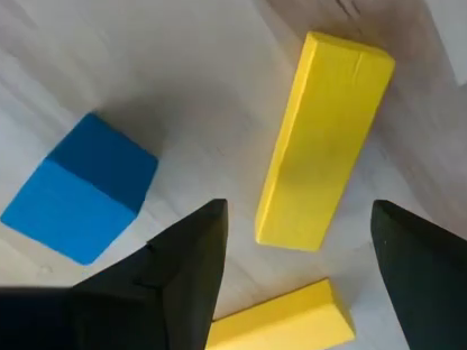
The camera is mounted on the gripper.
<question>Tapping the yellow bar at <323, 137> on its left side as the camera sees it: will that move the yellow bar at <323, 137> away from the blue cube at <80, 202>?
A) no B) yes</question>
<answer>B</answer>
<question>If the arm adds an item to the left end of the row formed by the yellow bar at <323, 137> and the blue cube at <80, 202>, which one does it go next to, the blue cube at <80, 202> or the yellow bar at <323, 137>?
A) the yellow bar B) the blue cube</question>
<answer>B</answer>
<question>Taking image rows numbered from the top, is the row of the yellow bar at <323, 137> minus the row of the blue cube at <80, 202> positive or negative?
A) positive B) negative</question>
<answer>B</answer>
